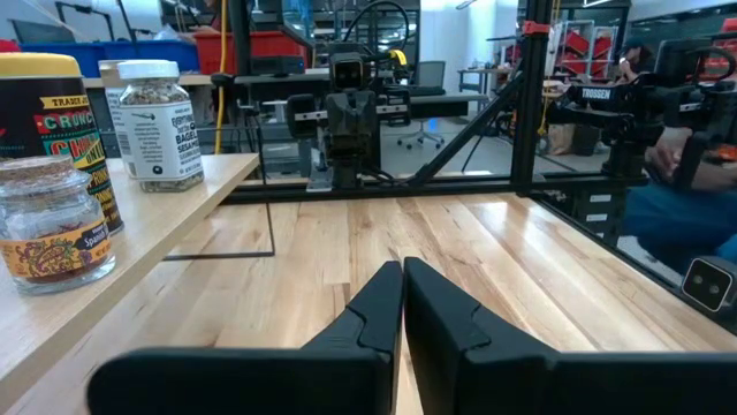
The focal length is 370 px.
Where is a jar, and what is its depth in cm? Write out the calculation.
Position in the image: (54, 243)
Edges: (36, 157), (65, 288)
Span in pixels = √((65 - 36)² + (288 - 157)²) = 134 px
Actual span ≈ 6.6 cm
Depth = focal length · actual span / span in pixels = 370 · 6.6 / 134 = 18.2 cm
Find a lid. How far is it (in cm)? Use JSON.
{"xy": [146, 68], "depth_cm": 29.0}
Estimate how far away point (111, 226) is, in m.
0.244
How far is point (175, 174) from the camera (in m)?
0.320
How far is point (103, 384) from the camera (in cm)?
3.6
